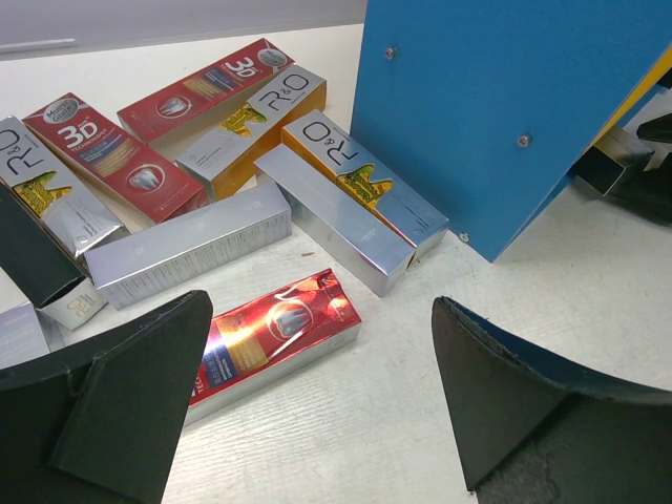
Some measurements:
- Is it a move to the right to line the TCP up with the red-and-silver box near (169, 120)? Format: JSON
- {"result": false}
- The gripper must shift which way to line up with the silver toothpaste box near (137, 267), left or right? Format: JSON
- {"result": "left"}
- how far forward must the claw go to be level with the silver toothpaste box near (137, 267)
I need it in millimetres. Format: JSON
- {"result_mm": 115}
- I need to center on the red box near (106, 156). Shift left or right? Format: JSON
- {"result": "left"}
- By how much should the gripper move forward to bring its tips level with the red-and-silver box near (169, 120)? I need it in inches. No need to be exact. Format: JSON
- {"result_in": 11}
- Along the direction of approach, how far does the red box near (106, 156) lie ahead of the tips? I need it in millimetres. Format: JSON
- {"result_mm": 231}
